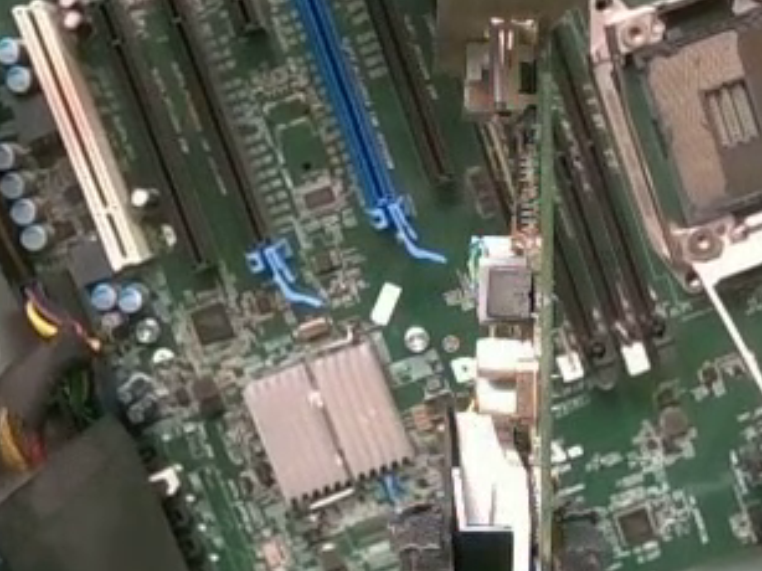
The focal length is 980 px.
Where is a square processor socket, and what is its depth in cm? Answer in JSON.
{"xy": [728, 100], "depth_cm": 31.6}
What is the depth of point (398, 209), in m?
0.306
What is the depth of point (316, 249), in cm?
32.0
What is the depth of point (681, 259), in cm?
32.0
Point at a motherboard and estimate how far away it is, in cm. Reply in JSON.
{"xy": [237, 137], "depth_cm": 31.3}
